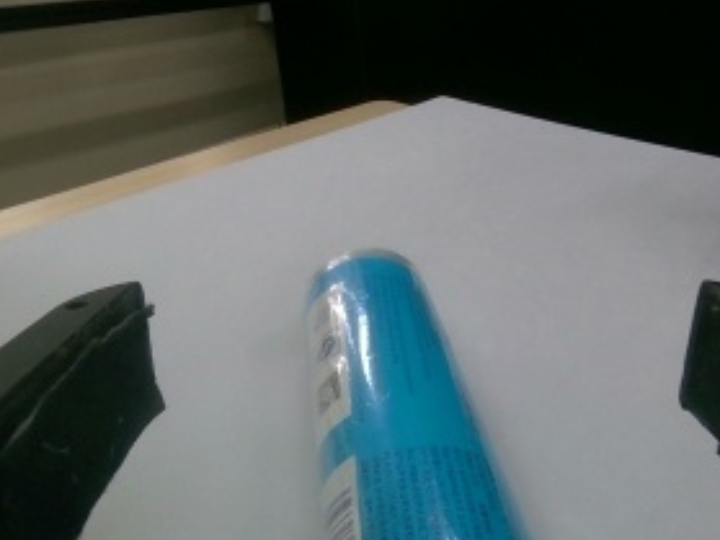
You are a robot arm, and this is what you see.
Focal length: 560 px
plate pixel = No plate in view
tube pixel = [396, 396]
